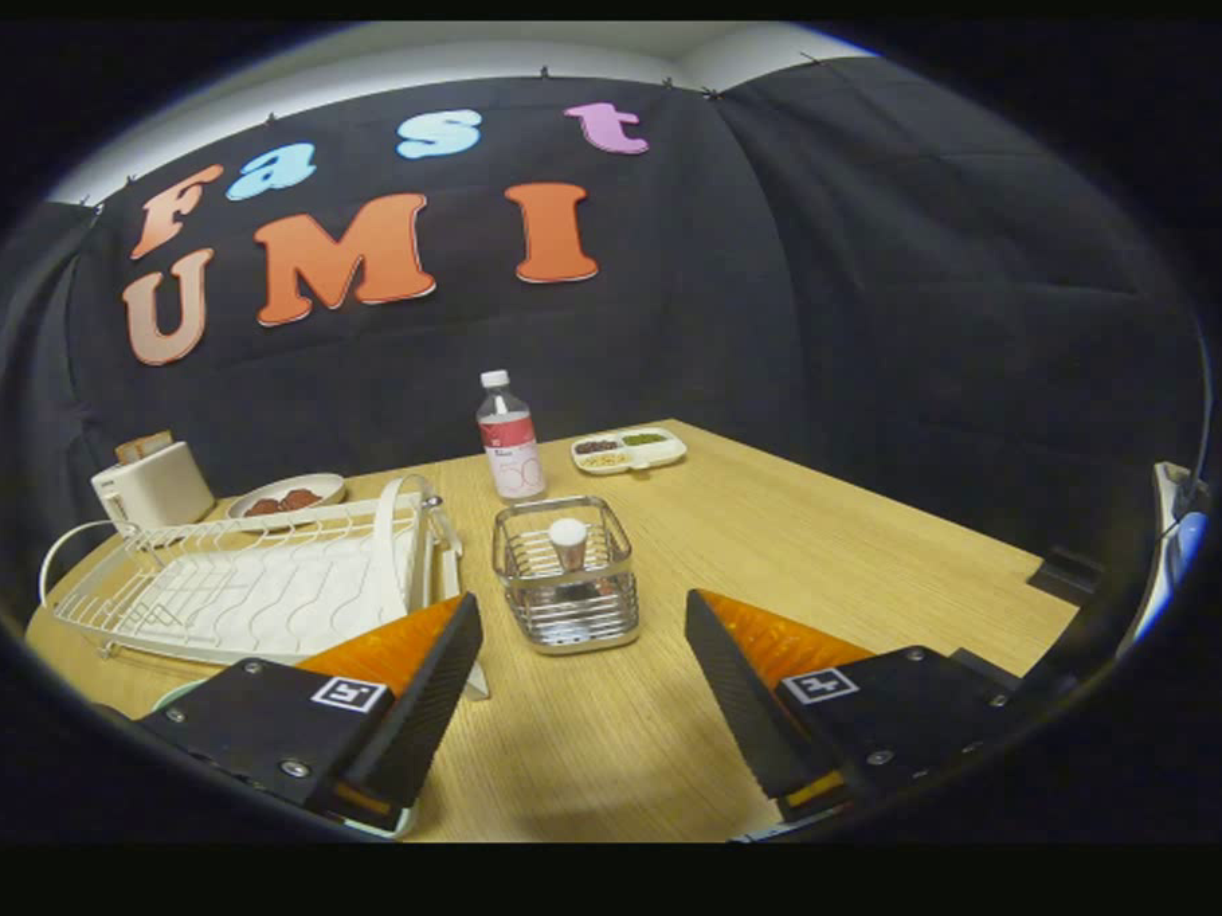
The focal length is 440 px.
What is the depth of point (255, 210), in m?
0.554
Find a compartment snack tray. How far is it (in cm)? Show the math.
Pixel: (629, 450)
Edge pixels: (572, 459), (683, 442)
Apparent size = √((683 − 572)² + (459 − 442)²) = 112 px
Physical size ≈ 16.2 cm
Depth = focal length × physical size / apparent size = 440 × 16.2 / 112 = 63.6 cm
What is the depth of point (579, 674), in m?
0.232
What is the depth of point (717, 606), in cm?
12.4
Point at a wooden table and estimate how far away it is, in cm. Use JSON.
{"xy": [835, 580], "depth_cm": 27.2}
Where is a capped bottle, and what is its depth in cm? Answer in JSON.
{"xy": [510, 439], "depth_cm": 47.5}
